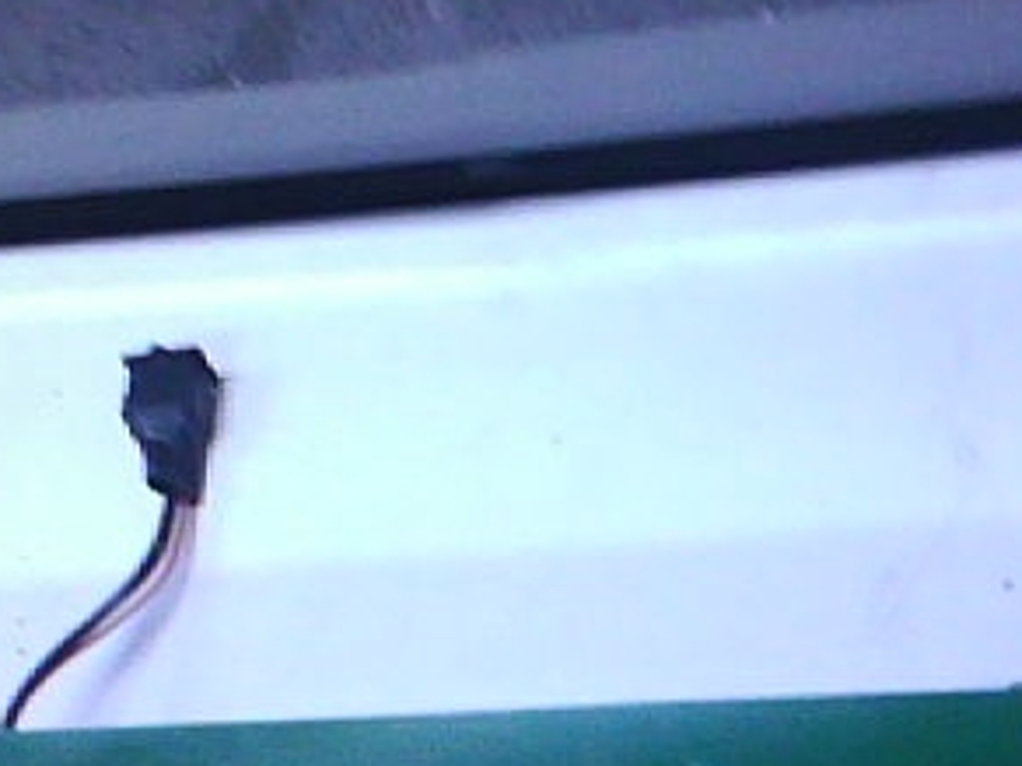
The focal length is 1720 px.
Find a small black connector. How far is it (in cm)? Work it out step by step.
Pixel: (173, 396)
Edge pixels: (171, 351), (171, 498)
Span in the image = 498 - 351 = 147 px
Physical span: about 3.8 cm
Distance = focal length * physical span / span in the image = 1720 * 3.8 / 147 = 44.5 cm
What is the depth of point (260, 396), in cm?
43.2
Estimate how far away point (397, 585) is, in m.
0.395
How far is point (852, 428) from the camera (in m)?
0.389
